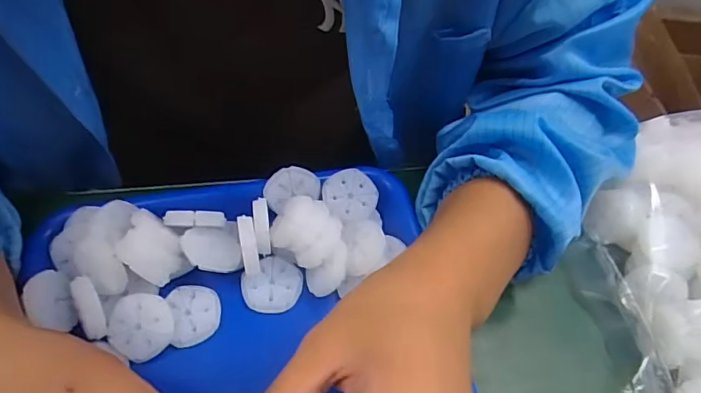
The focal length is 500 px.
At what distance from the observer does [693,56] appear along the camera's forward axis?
1.02m

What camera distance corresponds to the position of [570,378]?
1.031ft

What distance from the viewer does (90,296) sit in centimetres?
28.9

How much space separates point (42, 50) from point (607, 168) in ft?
1.06

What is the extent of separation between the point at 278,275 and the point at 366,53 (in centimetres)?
15.3

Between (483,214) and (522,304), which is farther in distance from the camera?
(522,304)

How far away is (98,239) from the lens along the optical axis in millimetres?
305

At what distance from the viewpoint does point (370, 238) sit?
1.054 ft

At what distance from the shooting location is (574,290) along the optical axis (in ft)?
1.14

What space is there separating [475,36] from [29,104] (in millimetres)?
271

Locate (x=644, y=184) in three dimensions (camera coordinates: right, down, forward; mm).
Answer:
(213, -9, 361)

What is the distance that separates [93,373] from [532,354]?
26.0cm

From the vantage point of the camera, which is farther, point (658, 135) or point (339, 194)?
point (658, 135)

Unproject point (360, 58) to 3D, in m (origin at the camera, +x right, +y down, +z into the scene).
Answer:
(0.006, -0.080, 0.287)

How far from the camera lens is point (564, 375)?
31.6 cm

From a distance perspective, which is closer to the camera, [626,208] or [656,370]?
[656,370]

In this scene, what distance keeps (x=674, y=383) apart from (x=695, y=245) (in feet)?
0.31

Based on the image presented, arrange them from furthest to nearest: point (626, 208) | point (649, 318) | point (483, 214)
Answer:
1. point (626, 208)
2. point (649, 318)
3. point (483, 214)

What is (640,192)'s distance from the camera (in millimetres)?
357

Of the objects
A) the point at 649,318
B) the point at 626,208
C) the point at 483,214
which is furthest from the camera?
the point at 626,208

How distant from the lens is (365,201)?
13.75 inches

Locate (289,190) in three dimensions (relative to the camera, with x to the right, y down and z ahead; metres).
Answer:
(-0.042, -0.004, 0.341)

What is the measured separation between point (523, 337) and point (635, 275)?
0.09m
